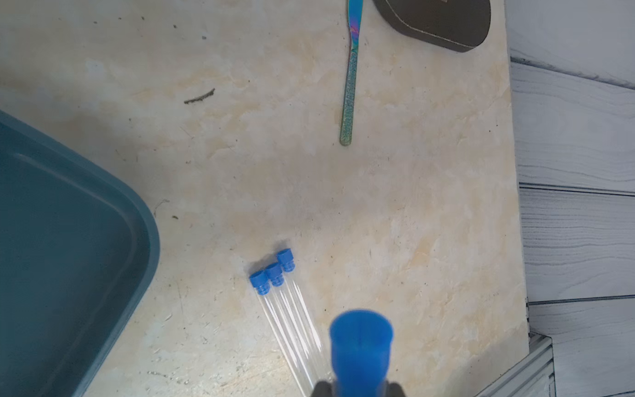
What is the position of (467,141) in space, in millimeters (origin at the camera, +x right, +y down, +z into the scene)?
(238, -83, 471)

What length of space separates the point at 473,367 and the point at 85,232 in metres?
0.53

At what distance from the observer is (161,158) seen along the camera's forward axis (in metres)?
0.28

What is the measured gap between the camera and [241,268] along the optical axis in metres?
0.31

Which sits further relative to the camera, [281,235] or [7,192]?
[281,235]

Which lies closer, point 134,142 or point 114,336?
point 114,336

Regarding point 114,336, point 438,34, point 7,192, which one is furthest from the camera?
point 438,34

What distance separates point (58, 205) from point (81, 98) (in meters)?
0.08

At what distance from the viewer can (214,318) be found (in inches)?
11.57

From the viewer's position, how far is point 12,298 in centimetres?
23.2

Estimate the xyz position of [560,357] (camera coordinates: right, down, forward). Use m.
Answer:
(0.504, 0.309, 0.575)

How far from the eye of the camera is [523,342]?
0.54 meters

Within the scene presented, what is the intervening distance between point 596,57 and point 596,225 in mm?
265

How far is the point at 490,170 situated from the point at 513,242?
135 mm

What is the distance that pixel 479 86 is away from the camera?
487mm

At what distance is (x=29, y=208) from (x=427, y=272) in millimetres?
414

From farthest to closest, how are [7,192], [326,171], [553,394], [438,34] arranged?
1. [553,394]
2. [438,34]
3. [326,171]
4. [7,192]

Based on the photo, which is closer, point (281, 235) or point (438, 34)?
point (281, 235)

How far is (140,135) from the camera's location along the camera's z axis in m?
0.27

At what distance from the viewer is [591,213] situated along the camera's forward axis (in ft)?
1.66

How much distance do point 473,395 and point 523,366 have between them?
5.91 inches

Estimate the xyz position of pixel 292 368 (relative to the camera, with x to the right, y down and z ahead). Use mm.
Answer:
(-26, 171, 326)

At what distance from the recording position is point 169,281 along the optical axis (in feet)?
0.91
